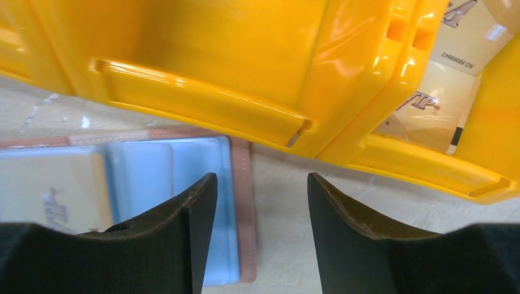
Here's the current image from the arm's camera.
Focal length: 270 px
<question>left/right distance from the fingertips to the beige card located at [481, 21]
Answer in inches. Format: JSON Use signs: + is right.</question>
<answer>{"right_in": 5.2}</answer>
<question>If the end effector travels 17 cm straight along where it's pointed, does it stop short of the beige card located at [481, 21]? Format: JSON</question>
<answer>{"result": false}</answer>
